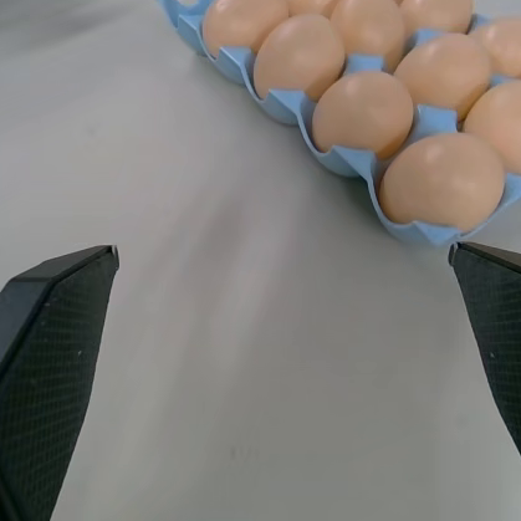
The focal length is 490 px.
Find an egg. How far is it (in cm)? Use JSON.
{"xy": [444, 179], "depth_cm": 18.2}
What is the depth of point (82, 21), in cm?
33.3
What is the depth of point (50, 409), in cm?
6.9
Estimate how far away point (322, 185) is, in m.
0.238
